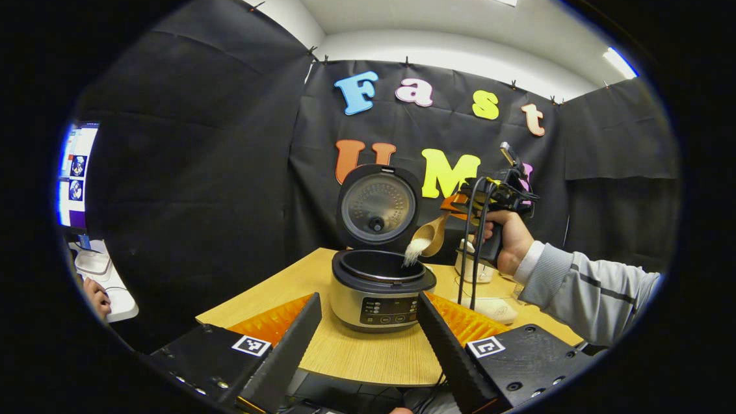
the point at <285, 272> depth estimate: 62.0 centimetres
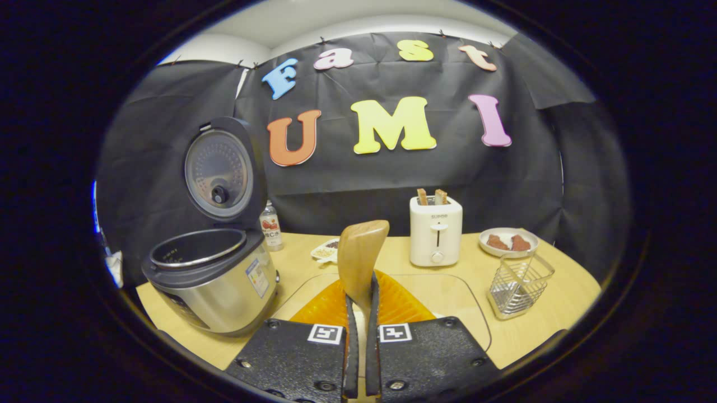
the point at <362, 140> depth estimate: 72.2 centimetres
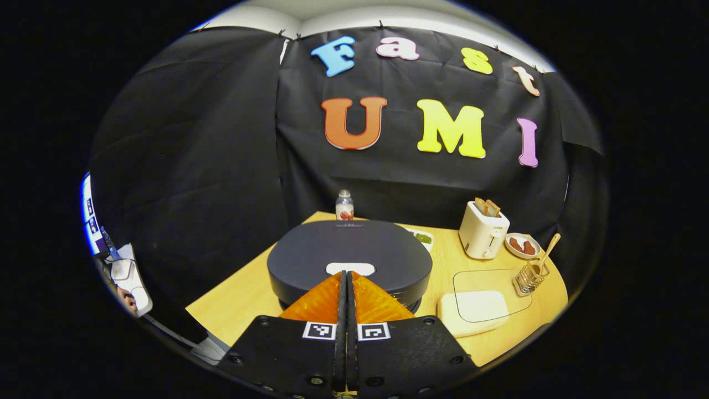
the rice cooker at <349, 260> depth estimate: 20.0 centimetres
